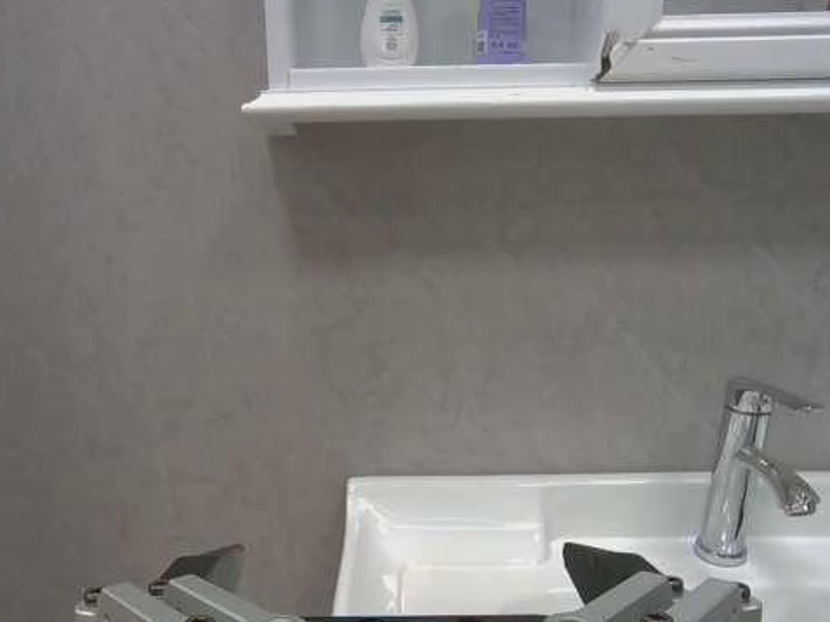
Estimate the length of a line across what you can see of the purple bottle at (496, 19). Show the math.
Physical span ≈ 3.9 cm
Endpoints: (478, 19), (525, 19)
Span in the image = 525 - 478 = 47 px
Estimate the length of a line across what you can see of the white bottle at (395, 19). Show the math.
Physical span ≈ 4.4 cm
Endpoints: (363, 19), (415, 19)
Span in the image = 415 - 363 = 52 px
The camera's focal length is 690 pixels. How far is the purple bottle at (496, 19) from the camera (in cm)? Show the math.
Distance = focal length · physical span / span in the image = 690 · 3.9 / 47 = 57.3 cm
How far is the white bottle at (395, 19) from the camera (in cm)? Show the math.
Distance = focal length · physical span / span in the image = 690 · 4.4 / 52 = 58.4 cm
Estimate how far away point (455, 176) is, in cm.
69.4
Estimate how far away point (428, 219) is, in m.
0.705
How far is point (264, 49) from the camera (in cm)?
65.7
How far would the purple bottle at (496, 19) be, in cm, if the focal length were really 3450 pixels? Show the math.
Distance = focal length · physical span / span in the image = 3450 · 3.9 / 47 = 286.3 cm
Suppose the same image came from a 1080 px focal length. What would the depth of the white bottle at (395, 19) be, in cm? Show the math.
Distance = focal length · physical span / span in the image = 1080 · 4.4 / 52 = 91.4 cm
